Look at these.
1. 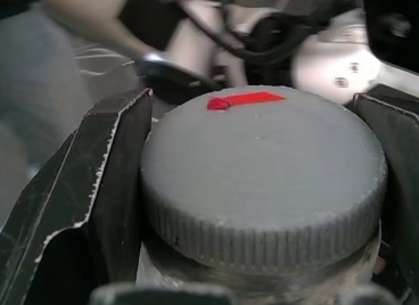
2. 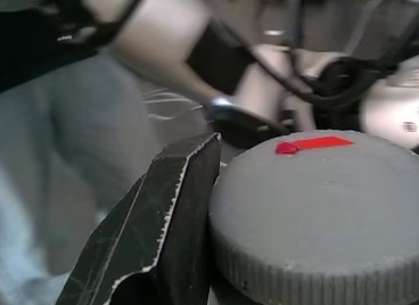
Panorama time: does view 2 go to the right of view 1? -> No.
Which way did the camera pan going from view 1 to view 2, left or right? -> Left.
